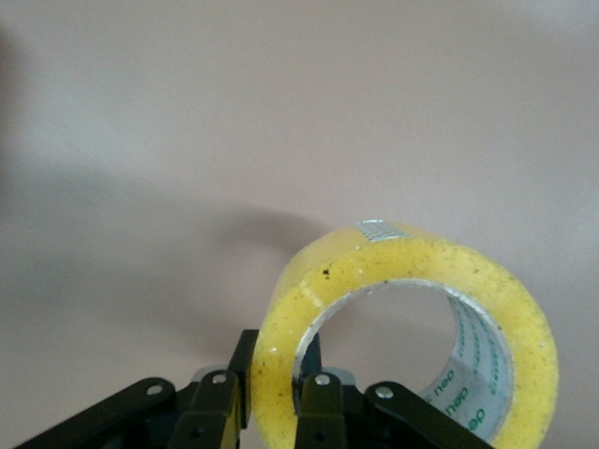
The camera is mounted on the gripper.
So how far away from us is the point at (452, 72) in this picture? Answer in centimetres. 26.8 cm
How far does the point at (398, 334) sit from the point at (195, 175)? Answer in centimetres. 19.2 cm
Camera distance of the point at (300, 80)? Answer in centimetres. 25.9 cm
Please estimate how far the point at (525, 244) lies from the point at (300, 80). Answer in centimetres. 21.3 cm
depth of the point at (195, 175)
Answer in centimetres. 25.7 cm
